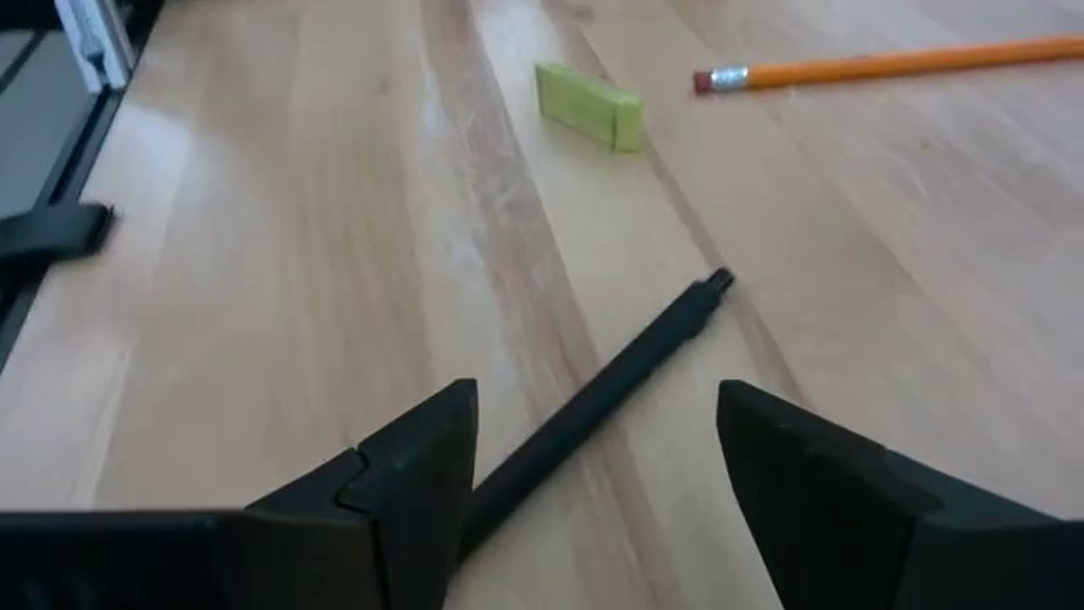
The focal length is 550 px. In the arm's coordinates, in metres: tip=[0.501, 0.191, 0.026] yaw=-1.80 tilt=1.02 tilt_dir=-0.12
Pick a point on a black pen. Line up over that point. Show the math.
Black pen: pixel (644, 358)
Going straight down, the gripper lands at: (609, 462)
Gap right in the image ≈ 0.011 m
Gap up in the image ≈ 0.025 m
Image right, in the arm's axes = (cos(yaw), sin(yaw)) = (cos(-1.80), sin(-1.80)) = (-0.227, -0.974)
Image up, in the arm's axes = (-sin(yaw), cos(yaw)) = (0.974, -0.227)
Move = gap right * image right + gap up * image up = 0.011 * (-0.227, -0.974) + 0.025 * (0.974, -0.227) = (0.022, -0.016) m
Target = tip + move = (0.501, 0.191) + (0.022, -0.016) = (0.523, 0.175) m
Length of the move = sqrt(0.022^2 + (-0.016)^2) = 0.027 m
Already lined up (within 0.02 m)? 0.027 >= 0.02, so no
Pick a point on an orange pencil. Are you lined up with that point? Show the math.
Orange pencil: pixel (881, 66)
Going straight down, the gripper lands at: (609, 462)
Gap right in the image ≈ 0.115 m
Gap up in the image ≈ 0.151 m
Image right, in the arm's axes = (cos(yaw), sin(yaw)) = (cos(-1.80), sin(-1.80)) = (-0.227, -0.974)
Image up, in the arm's axes = (-sin(yaw), cos(yaw)) = (0.974, -0.227)
Move = gap right * image right + gap up * image up = 0.115 * (-0.227, -0.974) + 0.151 * (0.974, -0.227) = (0.121, -0.146) m
Target = tip + move = (0.501, 0.191) + (0.121, -0.146) = (0.622, 0.045) m
Length of the move = sqrt(0.121^2 + (-0.146)^2) = 0.190 m
Lined up (within 0.02 m)? 0.190 >= 0.02, so no
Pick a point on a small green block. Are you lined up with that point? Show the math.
Small green block: pixel (591, 102)
Going straight down, the gripper lands at: (609, 462)
Gap right in the image ≈ 0.003 m
Gap up in the image ≈ 0.128 m
Image right, in the arm's axes = (cos(yaw), sin(yaw)) = (cos(-1.80), sin(-1.80)) = (-0.227, -0.974)
Image up, in the arm's axes = (-sin(yaw), cos(yaw)) = (0.974, -0.227)
Move = gap right * image right + gap up * image up = 0.003 * (-0.227, -0.974) + 0.128 * (0.974, -0.227) = (0.124, -0.032) m
Target = tip + move = (0.501, 0.191) + (0.124, -0.032) = (0.625, 0.159) m
Length of the move = sqrt(0.124^2 + (-0.032)^2) = 0.128 m
Lined up (within 0.02 m)? 0.128 >= 0.02, so no
